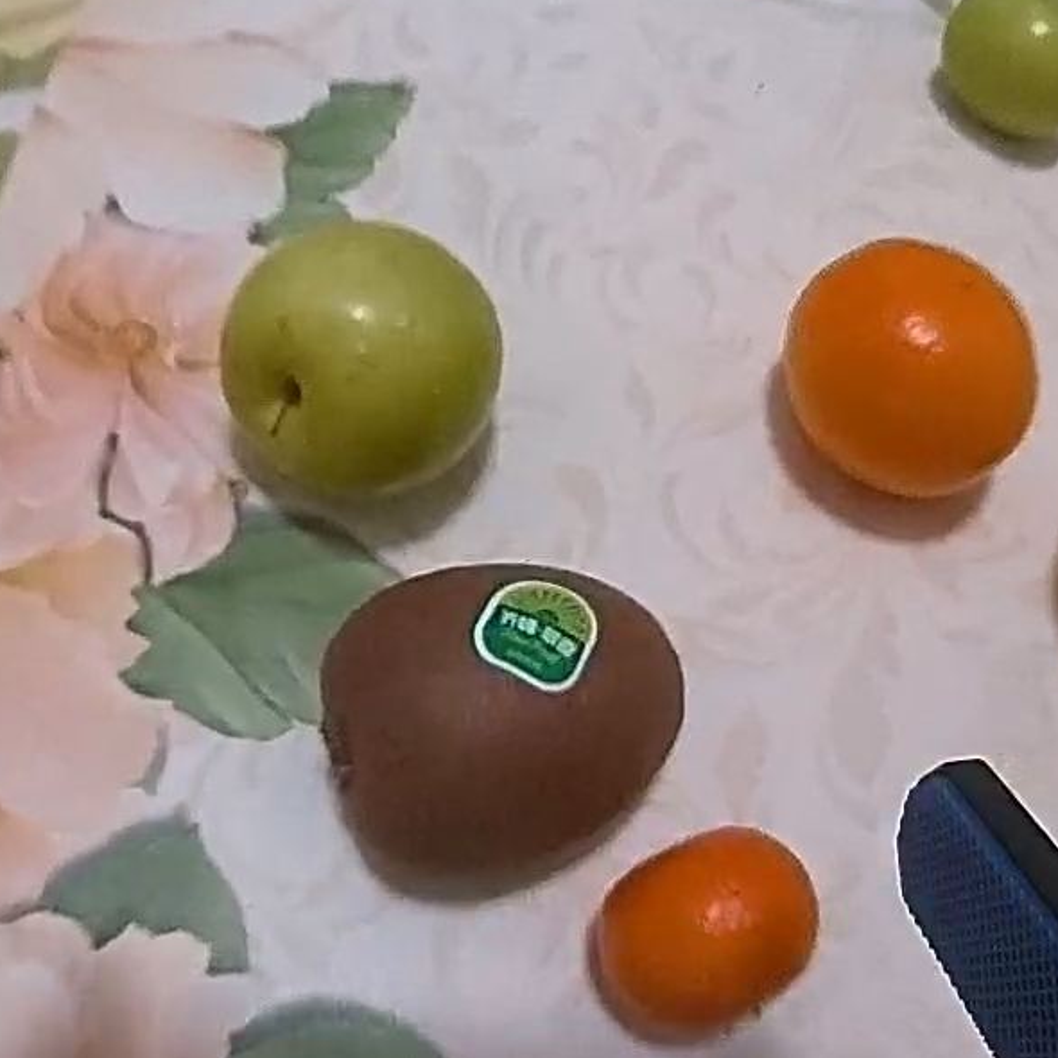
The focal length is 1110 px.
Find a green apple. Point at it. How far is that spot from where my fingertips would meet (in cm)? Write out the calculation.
Where the fingertips would meet: at (436, 733), depth ≈ 13.1 cm
Green apple: at (363, 357), depth ≈ 19.7 cm
Forward = object depth − fingertip depth = 19.7 − 13.1 = 6.6 cm
Right of the fingertips ≈ -1.3 cm
Down from the fingertips ≈ -5.1 cm
Distance = √(forward² + right² + down²) = √(6.6² + (-1.3)² + (-5.1)²) = 8.4 cm
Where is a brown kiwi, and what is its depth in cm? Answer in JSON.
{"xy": [501, 728], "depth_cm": 16.6}
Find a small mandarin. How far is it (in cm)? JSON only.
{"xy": [703, 927], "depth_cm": 15.8}
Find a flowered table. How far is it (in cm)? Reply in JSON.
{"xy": [624, 425], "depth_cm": 24.5}
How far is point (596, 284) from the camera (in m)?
0.265
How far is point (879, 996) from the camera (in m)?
0.180
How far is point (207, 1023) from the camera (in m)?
0.172
